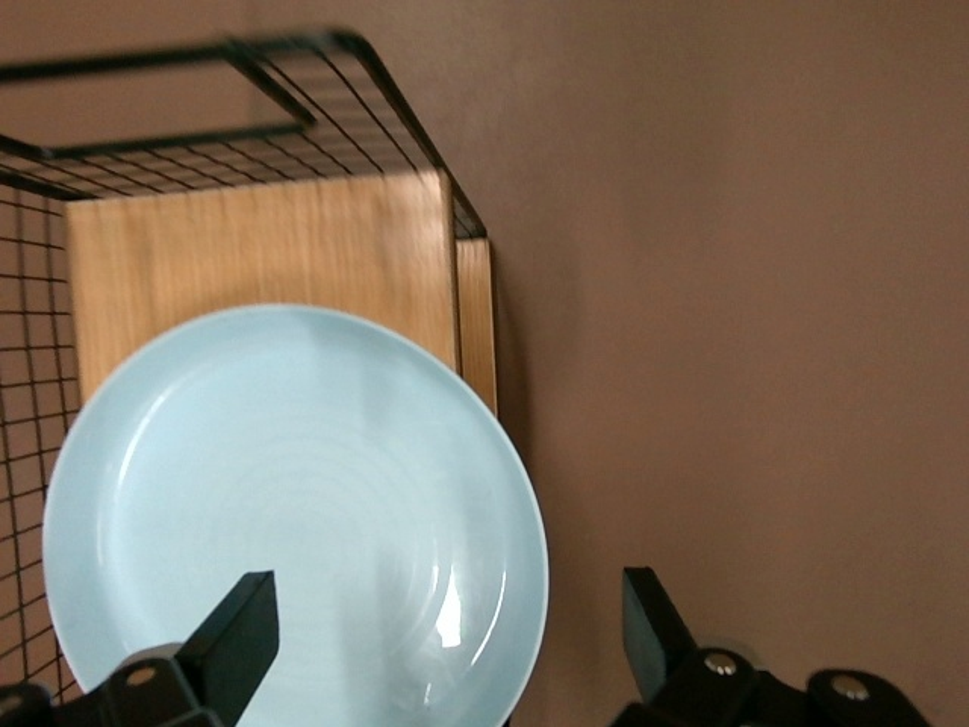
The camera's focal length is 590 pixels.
### How far in front of the tool tip does the plate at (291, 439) sit along the gripper's axis, ignoring sideways offset?
A. 12 cm
B. 6 cm
B. 6 cm

### Across and up/down, how far is the plate from where the TCP is pointing?
A. 6 cm left, 3 cm up
B. 6 cm right, 3 cm down
C. 6 cm left, 3 cm down
D. 6 cm right, 3 cm up
A. 6 cm left, 3 cm up

